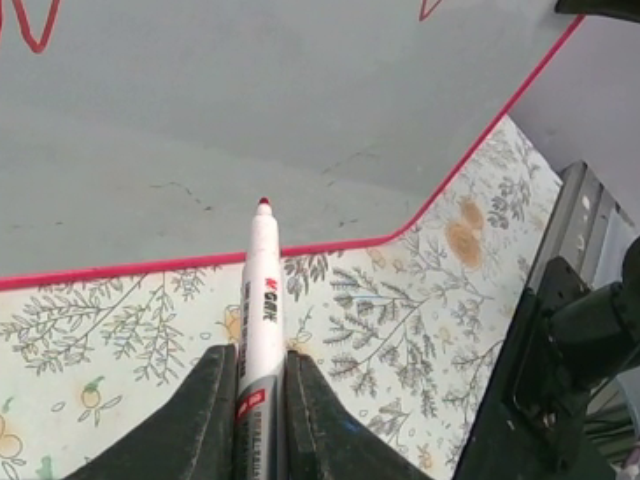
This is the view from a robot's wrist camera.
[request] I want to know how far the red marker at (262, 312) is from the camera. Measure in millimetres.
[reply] I'd estimate 149 mm.
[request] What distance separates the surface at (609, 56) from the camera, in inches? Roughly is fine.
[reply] It's about 28 in away.
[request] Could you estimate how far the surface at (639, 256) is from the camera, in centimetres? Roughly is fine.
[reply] Estimated at 47 cm.
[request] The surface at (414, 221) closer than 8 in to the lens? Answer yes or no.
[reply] no
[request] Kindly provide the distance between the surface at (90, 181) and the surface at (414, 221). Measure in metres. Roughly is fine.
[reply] My estimate is 0.25 m.
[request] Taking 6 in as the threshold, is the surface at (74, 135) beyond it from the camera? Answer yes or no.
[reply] yes
